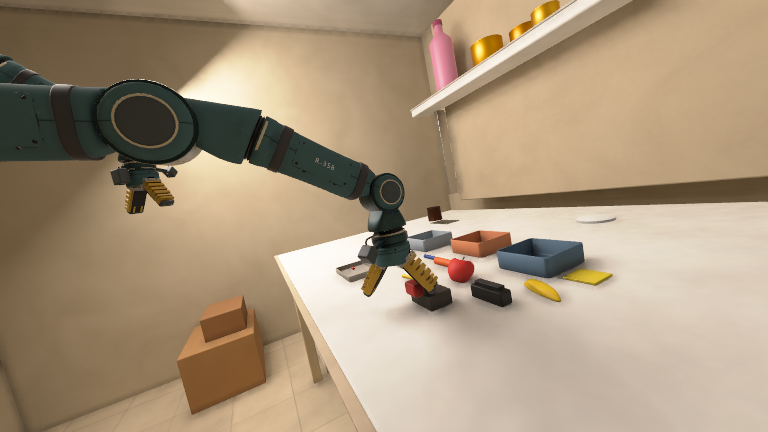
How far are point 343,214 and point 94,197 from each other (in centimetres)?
159.1

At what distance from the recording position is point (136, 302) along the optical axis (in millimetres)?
1772

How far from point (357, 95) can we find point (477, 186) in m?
1.31

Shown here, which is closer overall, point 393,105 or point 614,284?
point 614,284

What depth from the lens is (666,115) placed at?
112.1cm

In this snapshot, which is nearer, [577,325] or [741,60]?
[577,325]

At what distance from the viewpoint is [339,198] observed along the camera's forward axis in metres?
2.35

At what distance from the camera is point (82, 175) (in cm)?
166.3

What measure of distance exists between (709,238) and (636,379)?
0.56 m

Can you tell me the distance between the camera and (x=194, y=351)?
1512 millimetres

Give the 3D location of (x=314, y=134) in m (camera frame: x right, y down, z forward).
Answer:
(-0.574, -0.673, 2.258)

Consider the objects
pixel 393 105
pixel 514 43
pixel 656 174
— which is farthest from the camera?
pixel 393 105

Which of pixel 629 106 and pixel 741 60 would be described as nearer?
pixel 741 60

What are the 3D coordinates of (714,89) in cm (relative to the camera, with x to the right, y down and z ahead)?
(120.5, -46.1, 99.7)

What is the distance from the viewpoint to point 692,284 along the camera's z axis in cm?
43.3

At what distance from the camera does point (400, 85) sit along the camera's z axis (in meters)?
2.60

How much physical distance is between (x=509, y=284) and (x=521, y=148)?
1431 millimetres

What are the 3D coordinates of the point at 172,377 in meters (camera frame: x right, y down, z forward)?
(-1.434, 1.095, 1.853)

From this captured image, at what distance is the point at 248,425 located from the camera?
4.356ft

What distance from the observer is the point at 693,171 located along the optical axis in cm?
108.7

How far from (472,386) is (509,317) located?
16.6 centimetres

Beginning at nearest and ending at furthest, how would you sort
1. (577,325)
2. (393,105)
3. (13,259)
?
(577,325) < (13,259) < (393,105)

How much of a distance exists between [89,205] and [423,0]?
272.7cm
